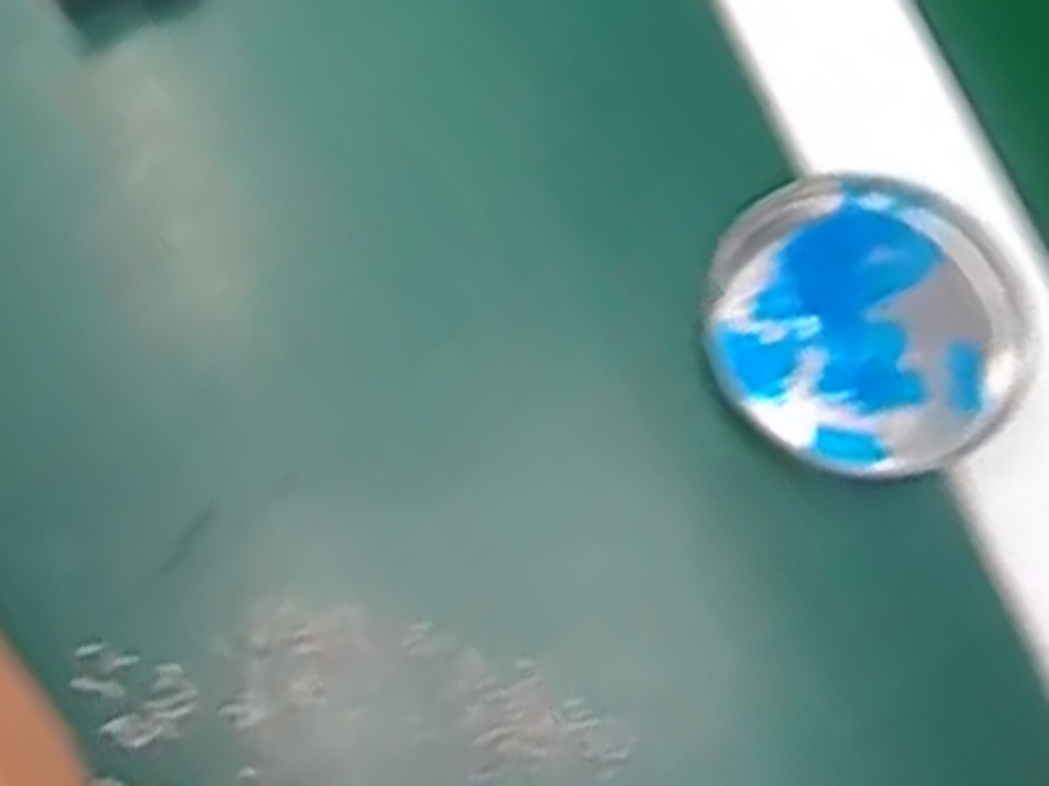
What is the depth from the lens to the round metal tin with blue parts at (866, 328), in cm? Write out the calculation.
Opposite edges: (702, 328), (1029, 328)
Actual span across the view ~ 7.0 cm
Apparent span = 1029 - 702 = 327 px
Focal length ~ 1600 px
Depth = focal length * actual span / apparent span = 1600 * 7.0 / 327 = 34.3 cm
